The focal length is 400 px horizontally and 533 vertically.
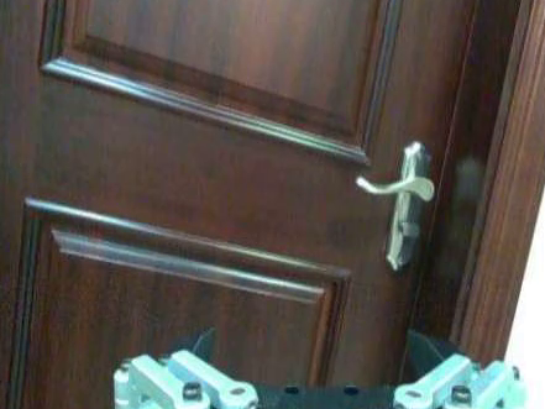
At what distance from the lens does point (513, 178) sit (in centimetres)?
50.1

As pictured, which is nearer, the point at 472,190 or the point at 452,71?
the point at 472,190

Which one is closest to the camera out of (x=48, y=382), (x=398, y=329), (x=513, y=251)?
(x=513, y=251)

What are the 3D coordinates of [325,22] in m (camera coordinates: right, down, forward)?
(0.074, -0.189, 0.556)

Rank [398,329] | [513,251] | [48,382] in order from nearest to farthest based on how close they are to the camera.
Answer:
1. [513,251]
2. [48,382]
3. [398,329]

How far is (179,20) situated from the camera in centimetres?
53.0

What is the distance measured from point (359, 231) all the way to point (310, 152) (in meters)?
0.12

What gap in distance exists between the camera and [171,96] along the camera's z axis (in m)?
0.54

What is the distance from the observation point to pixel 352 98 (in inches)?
22.62

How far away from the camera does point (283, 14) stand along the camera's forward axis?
1.795ft

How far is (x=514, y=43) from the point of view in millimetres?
502

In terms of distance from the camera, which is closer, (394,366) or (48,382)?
(48,382)

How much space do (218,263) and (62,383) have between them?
0.808 ft

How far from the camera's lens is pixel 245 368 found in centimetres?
60.3

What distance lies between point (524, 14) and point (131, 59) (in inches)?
19.77

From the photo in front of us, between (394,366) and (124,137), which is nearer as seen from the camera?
(124,137)

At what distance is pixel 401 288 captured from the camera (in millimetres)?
620

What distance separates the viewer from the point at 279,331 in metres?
0.60

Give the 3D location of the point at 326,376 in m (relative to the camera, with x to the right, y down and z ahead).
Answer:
(0.085, 0.200, 0.624)

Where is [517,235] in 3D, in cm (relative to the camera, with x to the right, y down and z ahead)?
(31.8, 3.0, 50.6)

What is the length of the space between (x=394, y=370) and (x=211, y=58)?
1.478ft

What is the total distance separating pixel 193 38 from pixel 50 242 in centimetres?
27.4

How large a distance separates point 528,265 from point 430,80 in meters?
0.24
